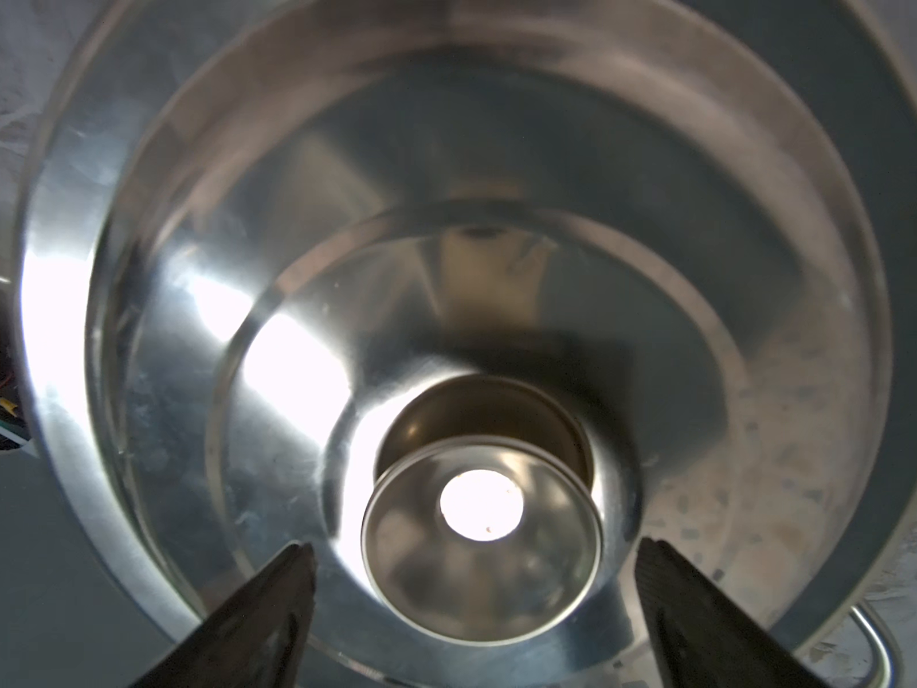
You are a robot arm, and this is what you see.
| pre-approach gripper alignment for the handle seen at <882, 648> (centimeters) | 13 to the right and 5 down |
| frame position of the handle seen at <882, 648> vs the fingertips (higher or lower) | lower |
